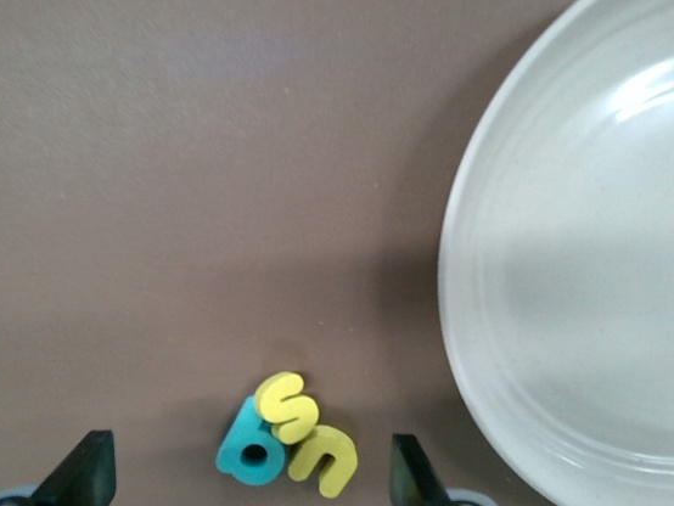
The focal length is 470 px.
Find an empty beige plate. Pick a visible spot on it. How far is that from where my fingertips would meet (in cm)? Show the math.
Where the fingertips would meet: at (256, 445), depth ≈ 16.4 cm
Empty beige plate: at (551, 260), depth ≈ 16.5 cm
Ahead = object depth - fingertip depth = 16.5 - 16.4 = 0.1 cm
Right of the fingertips ≈ 10.4 cm
Down from the fingertips ≈ -6.4 cm
Distance = sqrt(ahead^2 + right^2 + down^2) = sqrt(0.1^2 + 10.4^2 + (-6.4)^2) = 12.2 cm
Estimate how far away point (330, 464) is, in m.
0.184
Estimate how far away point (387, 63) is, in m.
0.160
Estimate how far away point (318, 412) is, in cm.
17.7
